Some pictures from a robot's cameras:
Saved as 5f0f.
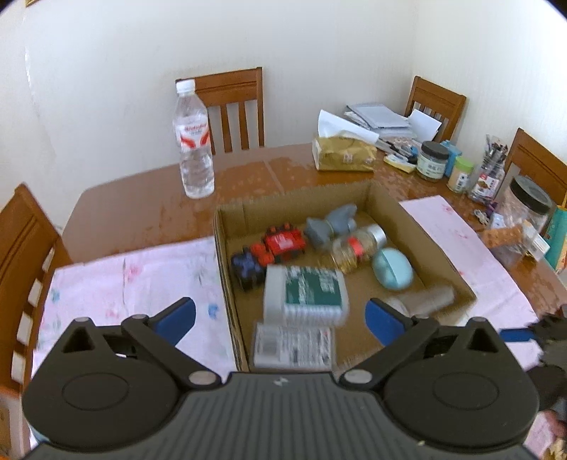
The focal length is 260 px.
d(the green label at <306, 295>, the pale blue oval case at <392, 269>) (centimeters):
12.5
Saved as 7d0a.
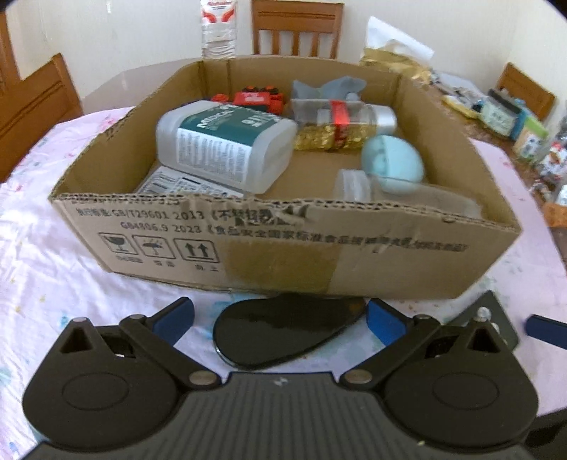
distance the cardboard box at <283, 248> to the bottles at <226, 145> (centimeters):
7.4
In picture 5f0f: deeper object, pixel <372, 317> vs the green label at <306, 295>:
green label at <306, 295>
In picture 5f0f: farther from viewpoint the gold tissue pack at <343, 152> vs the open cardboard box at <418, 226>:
gold tissue pack
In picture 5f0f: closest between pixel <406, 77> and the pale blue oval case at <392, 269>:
pale blue oval case at <392, 269>
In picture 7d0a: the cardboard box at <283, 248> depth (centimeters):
11.2
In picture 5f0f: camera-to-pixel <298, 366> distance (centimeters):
23.7
